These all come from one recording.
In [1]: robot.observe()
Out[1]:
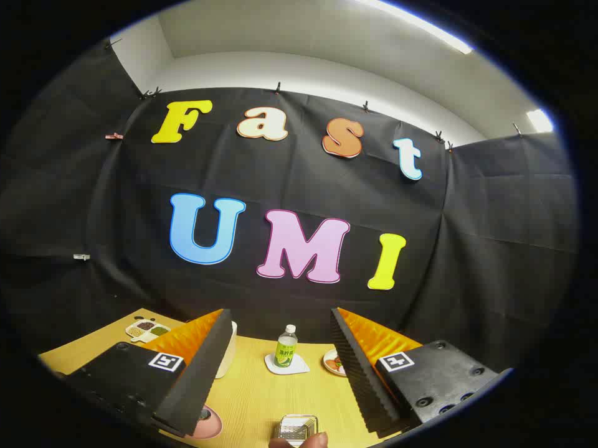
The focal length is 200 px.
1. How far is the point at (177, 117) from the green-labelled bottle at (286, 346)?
~1.241 m
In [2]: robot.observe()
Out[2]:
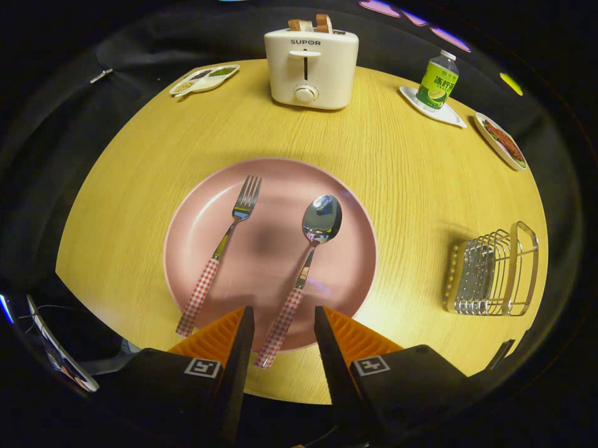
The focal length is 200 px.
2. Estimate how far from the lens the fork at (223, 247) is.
~0.181 m
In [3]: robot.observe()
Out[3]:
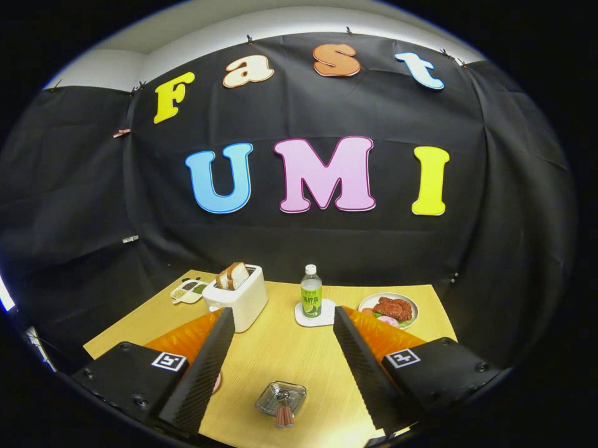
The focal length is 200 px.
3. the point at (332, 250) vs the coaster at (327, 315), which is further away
The point at (332, 250)
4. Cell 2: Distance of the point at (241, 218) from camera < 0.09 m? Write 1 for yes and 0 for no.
0
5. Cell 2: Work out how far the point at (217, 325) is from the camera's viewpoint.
~0.106 m
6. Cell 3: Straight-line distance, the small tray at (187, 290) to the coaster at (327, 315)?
~0.595 m
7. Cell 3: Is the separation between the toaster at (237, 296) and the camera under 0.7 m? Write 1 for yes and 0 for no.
1
